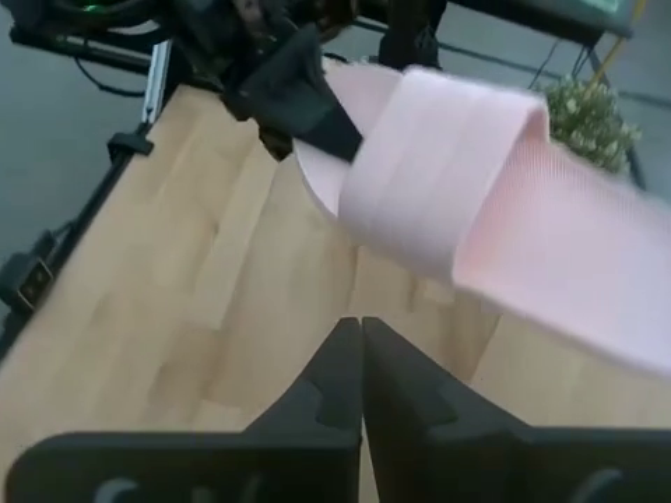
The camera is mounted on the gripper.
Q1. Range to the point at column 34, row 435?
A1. 41.0 cm

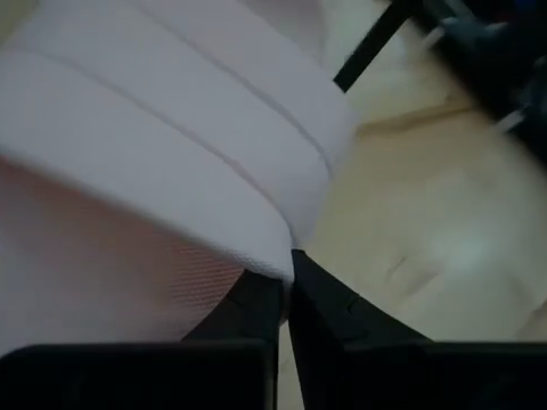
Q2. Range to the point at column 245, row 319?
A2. 6.5 cm

